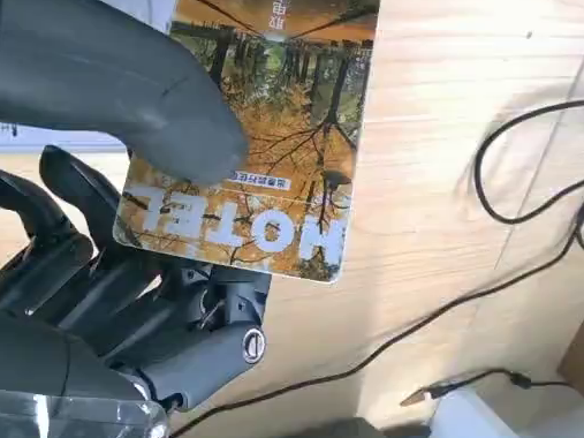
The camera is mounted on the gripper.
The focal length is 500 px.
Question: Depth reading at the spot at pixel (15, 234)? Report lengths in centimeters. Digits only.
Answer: 25.4

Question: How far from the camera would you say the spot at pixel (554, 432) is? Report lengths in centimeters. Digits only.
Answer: 76.5

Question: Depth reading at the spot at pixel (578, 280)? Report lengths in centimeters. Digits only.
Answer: 56.3

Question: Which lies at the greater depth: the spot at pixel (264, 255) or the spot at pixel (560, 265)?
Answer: spot at pixel (560, 265)

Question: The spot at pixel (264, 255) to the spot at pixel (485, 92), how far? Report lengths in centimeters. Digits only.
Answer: 29.1

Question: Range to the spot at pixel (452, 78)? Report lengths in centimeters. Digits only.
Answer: 33.9

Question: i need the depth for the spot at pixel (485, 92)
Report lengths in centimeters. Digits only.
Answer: 35.9

